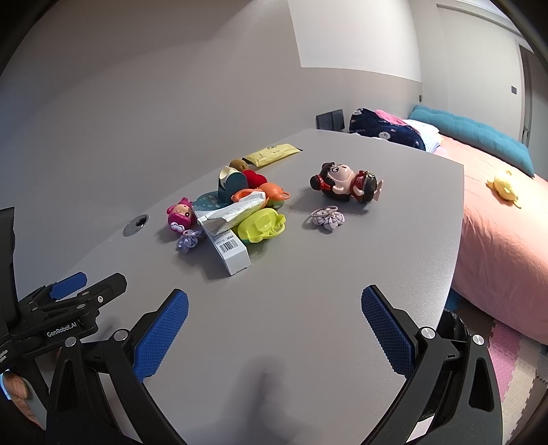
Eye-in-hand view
Does the gap between the lens and the yellow wrapper exceed 8.9 inches? Return JSON. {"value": true}
